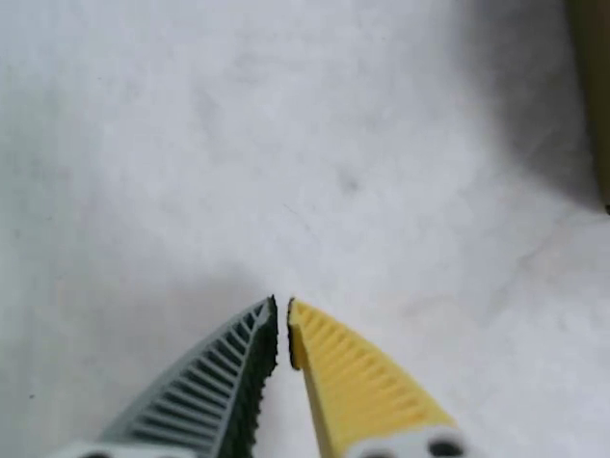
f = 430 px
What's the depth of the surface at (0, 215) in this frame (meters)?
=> 0.185 m.
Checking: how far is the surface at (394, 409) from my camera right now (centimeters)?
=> 9.2 cm.
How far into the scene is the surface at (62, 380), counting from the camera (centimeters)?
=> 17.5 cm.
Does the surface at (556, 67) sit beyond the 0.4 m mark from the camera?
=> No.
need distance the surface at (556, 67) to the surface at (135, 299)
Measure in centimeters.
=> 19.9 cm.
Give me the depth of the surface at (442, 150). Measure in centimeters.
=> 17.5 cm.
